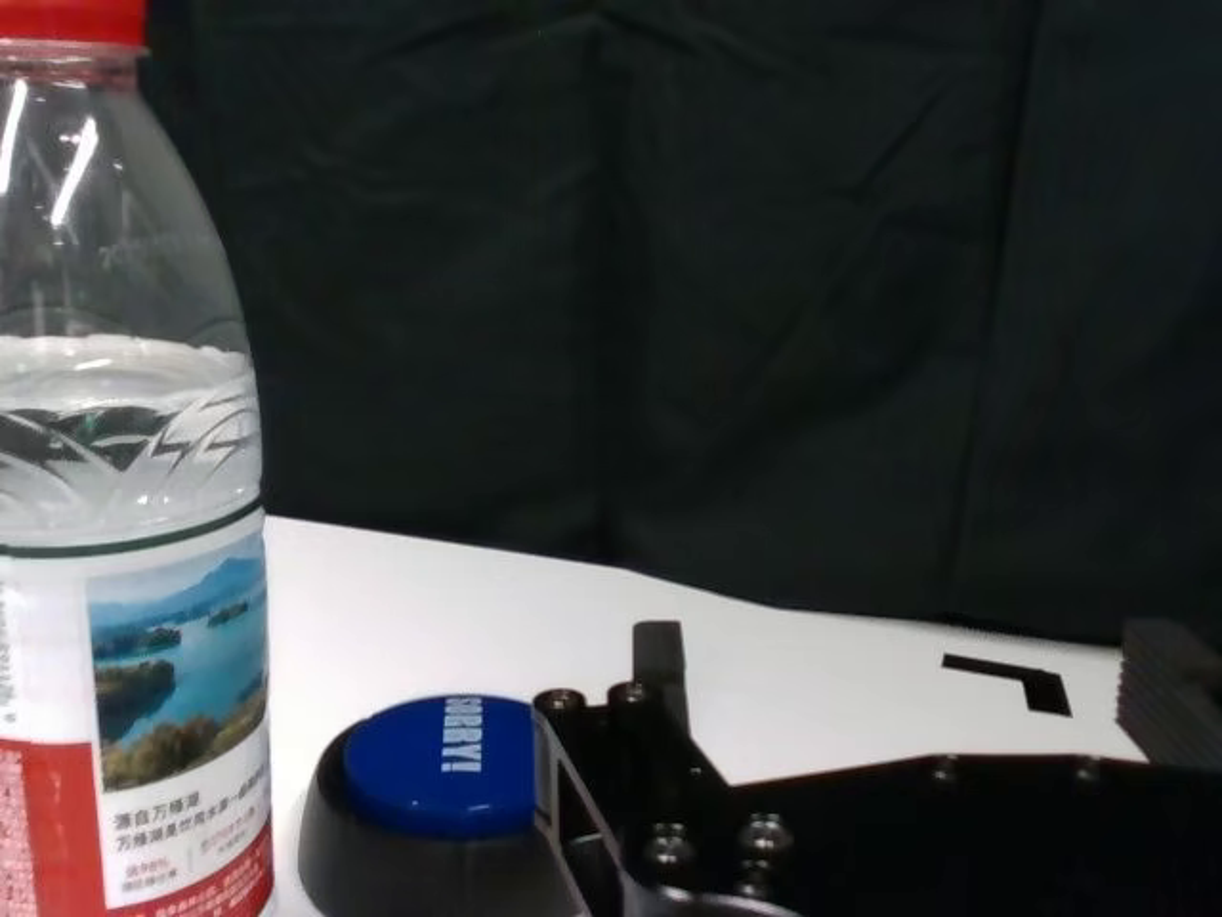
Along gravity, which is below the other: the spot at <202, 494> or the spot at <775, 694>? the spot at <775, 694>
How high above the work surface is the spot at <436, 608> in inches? approximately 0.0 inches
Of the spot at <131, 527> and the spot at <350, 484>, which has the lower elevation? the spot at <350, 484>
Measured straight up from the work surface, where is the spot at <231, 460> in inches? approximately 5.5 inches
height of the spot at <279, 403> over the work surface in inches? approximately 2.5 inches
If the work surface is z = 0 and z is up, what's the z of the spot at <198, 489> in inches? approximately 5.4 inches
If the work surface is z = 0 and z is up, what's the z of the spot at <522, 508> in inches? approximately 0.8 inches
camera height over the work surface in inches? approximately 7.8 inches
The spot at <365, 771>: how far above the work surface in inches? approximately 1.4 inches
